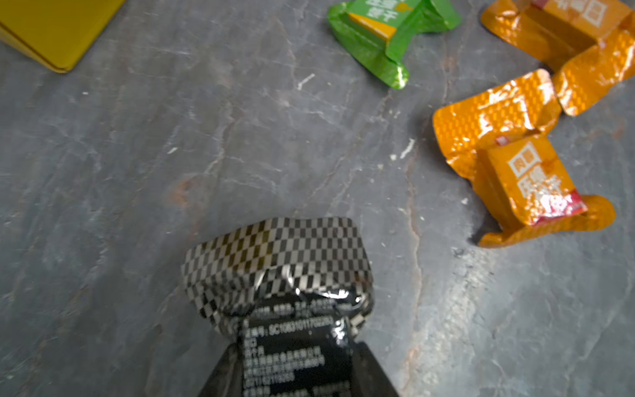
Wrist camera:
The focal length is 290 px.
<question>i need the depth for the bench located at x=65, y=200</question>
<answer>Approximately 156 millimeters.</answer>
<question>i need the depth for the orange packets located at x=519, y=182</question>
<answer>Approximately 151 millimeters.</answer>
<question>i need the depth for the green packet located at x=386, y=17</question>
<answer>Approximately 166 millimeters.</answer>
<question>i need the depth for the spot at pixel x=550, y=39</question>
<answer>Approximately 182 millimeters.</answer>
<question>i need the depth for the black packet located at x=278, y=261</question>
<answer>Approximately 91 millimeters.</answer>
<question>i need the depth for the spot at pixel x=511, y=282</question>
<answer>Approximately 160 millimeters.</answer>
